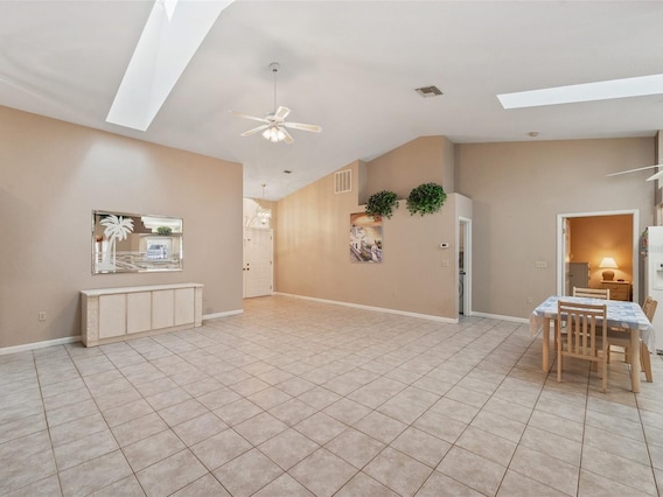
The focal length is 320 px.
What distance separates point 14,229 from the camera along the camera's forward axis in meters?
4.29

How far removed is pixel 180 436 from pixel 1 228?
163 inches

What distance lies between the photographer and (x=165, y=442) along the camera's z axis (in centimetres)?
237

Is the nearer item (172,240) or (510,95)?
(510,95)

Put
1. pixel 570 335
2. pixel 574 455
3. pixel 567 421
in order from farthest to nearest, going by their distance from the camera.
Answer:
pixel 570 335, pixel 567 421, pixel 574 455

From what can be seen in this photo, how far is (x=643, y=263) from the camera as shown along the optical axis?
221 inches

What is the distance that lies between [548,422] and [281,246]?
27.0ft

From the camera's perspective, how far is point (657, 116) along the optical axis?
4.89 meters

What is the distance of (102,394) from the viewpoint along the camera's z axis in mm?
3119

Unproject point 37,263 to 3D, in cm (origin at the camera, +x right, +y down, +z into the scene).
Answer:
(-428, 21, 449)

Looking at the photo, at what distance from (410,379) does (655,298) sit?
397 centimetres

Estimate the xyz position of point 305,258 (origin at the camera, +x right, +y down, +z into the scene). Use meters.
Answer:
(-0.79, 0.29, 9.39)

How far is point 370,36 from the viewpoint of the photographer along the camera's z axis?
3.51 metres

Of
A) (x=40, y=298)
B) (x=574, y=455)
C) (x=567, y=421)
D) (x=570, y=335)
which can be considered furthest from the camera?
(x=40, y=298)

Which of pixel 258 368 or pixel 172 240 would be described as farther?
pixel 172 240

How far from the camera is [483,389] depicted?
3468 mm

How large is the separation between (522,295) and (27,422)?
765 cm

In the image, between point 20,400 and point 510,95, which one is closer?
point 20,400

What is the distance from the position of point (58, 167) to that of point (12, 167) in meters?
0.52

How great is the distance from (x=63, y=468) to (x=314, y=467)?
1671 millimetres

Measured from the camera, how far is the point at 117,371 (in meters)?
3.73

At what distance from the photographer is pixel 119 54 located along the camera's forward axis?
137 inches

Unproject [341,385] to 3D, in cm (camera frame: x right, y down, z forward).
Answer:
(10, 147, 346)
